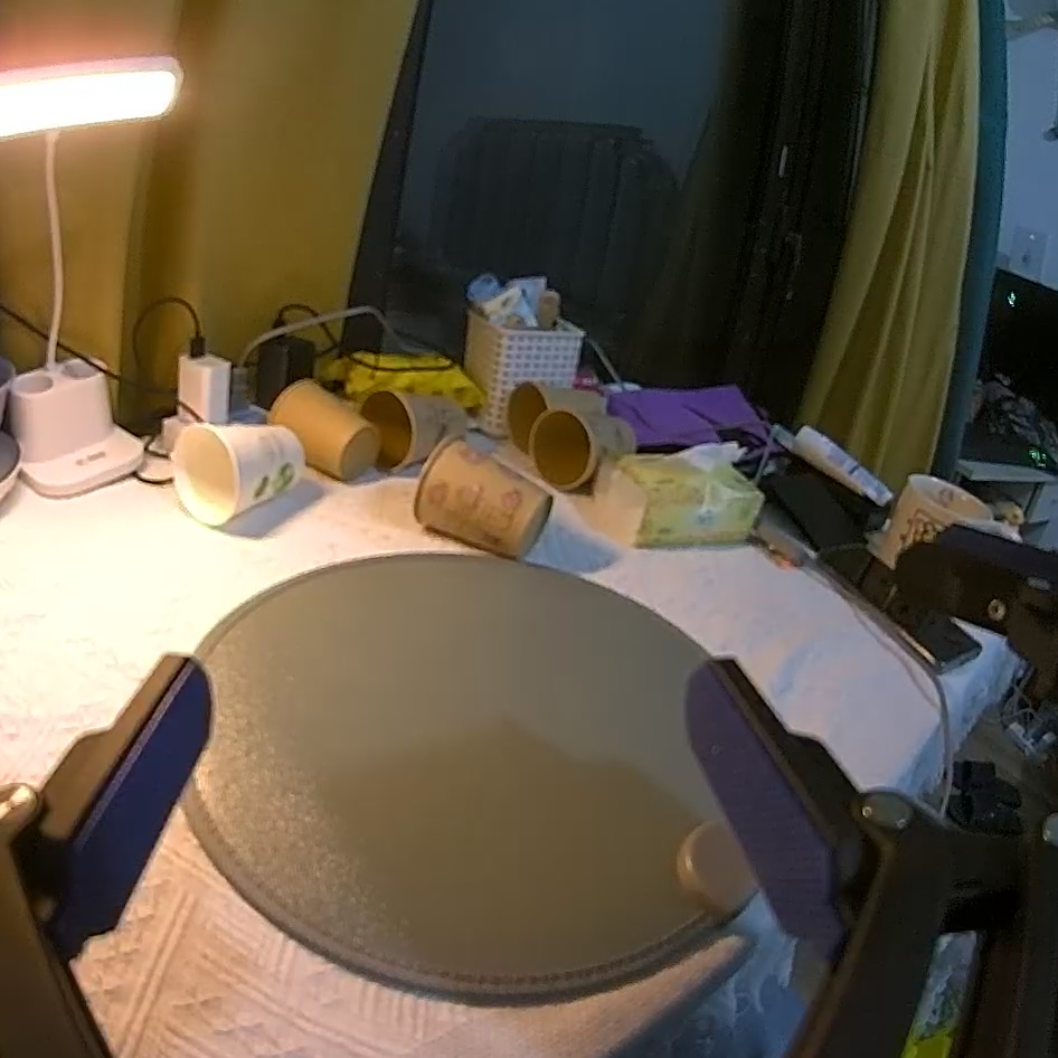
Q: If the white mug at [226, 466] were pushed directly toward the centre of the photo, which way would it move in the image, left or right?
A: Right.
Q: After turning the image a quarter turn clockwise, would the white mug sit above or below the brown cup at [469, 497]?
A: Above.
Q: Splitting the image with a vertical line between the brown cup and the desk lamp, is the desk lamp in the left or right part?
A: Left.
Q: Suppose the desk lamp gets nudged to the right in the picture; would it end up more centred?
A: Yes.
